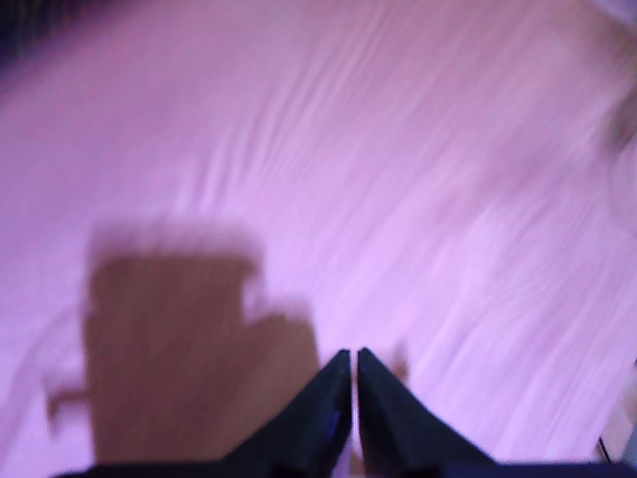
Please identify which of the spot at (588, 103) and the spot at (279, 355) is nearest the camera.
The spot at (279, 355).
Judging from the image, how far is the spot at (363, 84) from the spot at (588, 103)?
Around 8.4 in.
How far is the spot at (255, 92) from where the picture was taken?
Around 18.0 in.
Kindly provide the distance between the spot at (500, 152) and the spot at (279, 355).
Around 10.3 in.
